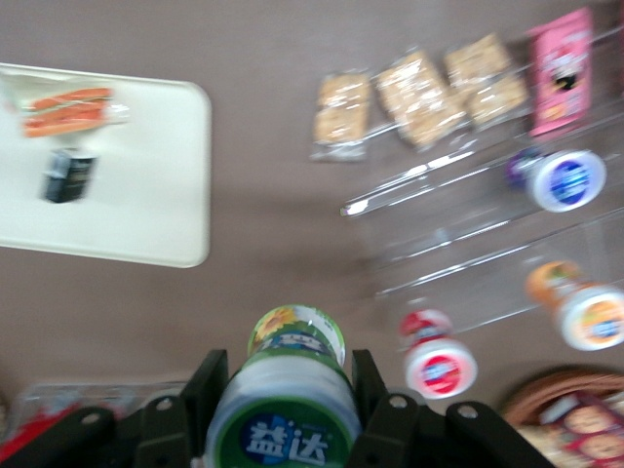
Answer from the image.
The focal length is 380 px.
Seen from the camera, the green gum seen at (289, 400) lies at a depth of 5 in.
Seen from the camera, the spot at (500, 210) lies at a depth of 21 in.
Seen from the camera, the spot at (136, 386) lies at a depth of 26 in.
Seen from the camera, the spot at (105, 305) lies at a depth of 24 in.
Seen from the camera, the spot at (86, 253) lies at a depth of 23 in.
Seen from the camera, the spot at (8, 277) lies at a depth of 24 in.
